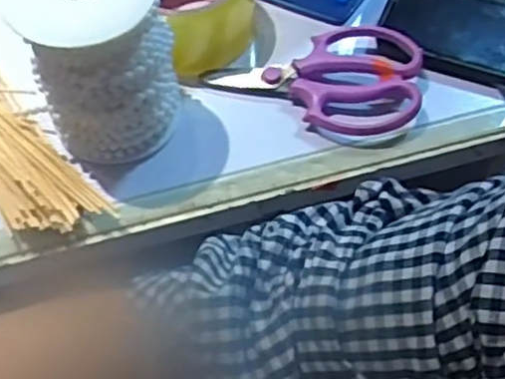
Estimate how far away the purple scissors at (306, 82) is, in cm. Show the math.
Opposite edges: (198, 82), (416, 82)
Actual size across the line of sight ≈ 16.1 cm
Apparent size = 416 - 198 = 218 px
Focal length ≈ 710 px
Depth = focal length * actual size / apparent size = 710 * 16.1 / 218 = 52.4 cm
